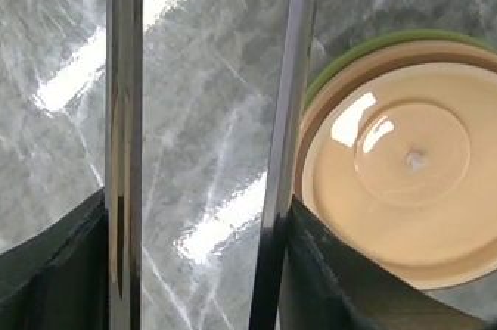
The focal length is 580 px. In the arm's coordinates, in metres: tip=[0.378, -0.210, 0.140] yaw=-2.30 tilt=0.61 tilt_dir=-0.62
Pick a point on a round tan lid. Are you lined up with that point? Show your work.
Round tan lid: pixel (432, 162)
Where the gripper would land if lowered straight down: (232, 98)
Offset right in the image: about 0.085 m
Offset up in the image: about -0.019 m
Image right, in the arm's axes = (cos(yaw), sin(yaw)) = (cos(-2.30), sin(-2.30)) = (-0.666, -0.746)
Image up, in the arm's axes = (-sin(yaw), cos(yaw)) = (0.746, -0.666)
Move = offset right * image right + offset up * image up = 0.085 * (-0.666, -0.746) + (-0.019) * (0.746, -0.666) = (-0.071, -0.051) m
Target = tip + move = (0.378, -0.210) + (-0.071, -0.051) = (0.307, -0.261) m
Length of the move = sqrt((-0.071)^2 + (-0.051)^2) = 0.087 m
Lined up (within 0.02 m)? 0.087 >= 0.02, so no
